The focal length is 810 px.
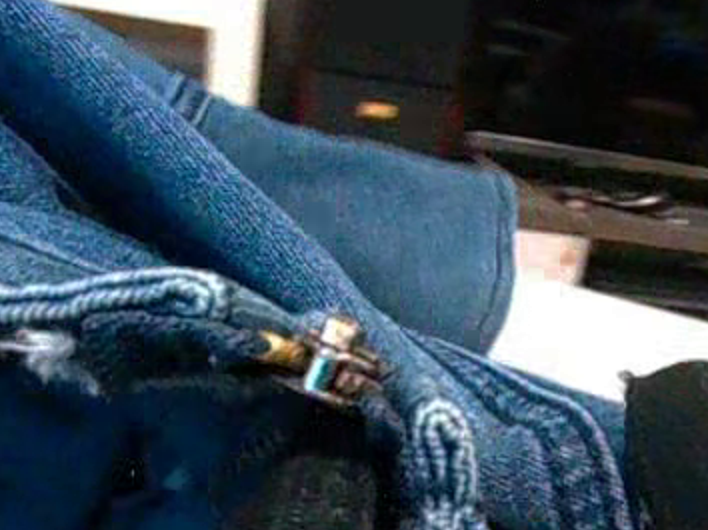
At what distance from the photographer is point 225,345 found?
0.077m

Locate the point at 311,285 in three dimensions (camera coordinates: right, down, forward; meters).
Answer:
(-0.005, 0.003, 0.102)

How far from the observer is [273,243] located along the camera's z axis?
10.3 centimetres

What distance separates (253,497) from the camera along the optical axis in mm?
72

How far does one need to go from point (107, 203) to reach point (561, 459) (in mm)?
67

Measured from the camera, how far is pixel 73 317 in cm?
7.6

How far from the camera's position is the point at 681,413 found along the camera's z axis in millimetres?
80

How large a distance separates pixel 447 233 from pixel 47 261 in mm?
187

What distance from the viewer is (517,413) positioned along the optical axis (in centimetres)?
10.2

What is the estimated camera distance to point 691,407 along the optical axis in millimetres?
80

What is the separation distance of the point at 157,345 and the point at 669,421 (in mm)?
52

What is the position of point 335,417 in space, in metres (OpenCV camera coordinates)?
(-0.002, 0.015, 0.081)

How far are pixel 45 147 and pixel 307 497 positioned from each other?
66 millimetres

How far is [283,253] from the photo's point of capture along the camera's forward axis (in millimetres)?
103

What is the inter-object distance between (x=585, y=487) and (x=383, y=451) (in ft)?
0.096

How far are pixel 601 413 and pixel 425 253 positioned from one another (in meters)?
0.158

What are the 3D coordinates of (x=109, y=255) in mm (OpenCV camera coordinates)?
(-28, -1, 96)

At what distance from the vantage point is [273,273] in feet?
0.333
